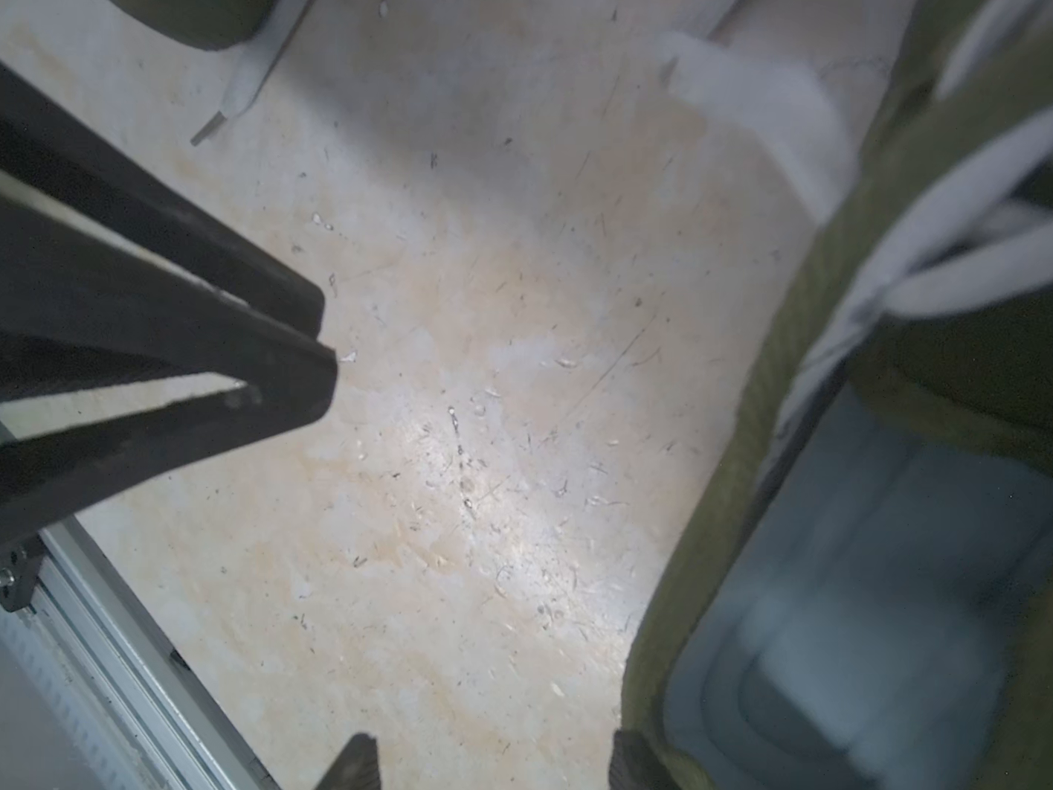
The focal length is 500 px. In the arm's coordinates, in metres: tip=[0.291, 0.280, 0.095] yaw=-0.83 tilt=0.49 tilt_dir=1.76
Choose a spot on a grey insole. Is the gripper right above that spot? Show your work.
Grey insole: at (858, 640)
Going straight down, the gripper lands at: (602, 565)
Offset right in the image ≈ 0.069 m
Offset up in the image ≈ -0.001 m
Image right, in the arm's axes = (cos(yaw), sin(yaw)) = (cos(-0.83), sin(-0.83)) = (0.675, -0.738)
Image up, in the arm's axes = (-sin(yaw), cos(yaw)) = (0.738, 0.675)
Move = offset right · image right + offset up · image up = 0.069 · (0.675, -0.738) + (-0.001) · (0.738, 0.675) = (0.046, -0.052) m
Target = tip + move = (0.291, 0.280) + (0.046, -0.052) = (0.337, 0.228) m
Distance to move = √(0.046² + (-0.052)²) = 0.069 m
Lined up (within 0.02 m)? 0.069 ≥ 0.02, so no
